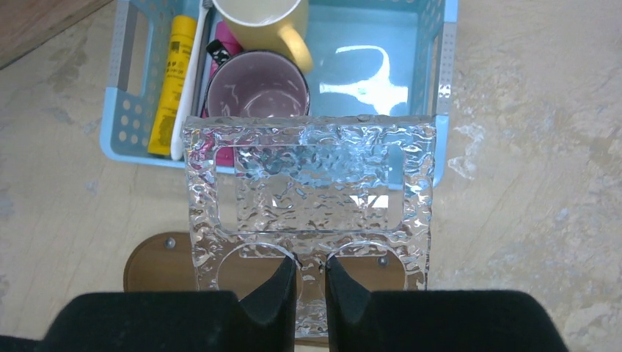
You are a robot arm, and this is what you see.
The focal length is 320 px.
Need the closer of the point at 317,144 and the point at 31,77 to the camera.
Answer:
point at 317,144
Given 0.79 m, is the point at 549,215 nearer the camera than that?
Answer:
Yep.
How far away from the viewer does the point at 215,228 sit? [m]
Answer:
0.131
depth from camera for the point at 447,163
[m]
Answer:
0.340
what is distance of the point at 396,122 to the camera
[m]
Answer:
0.125
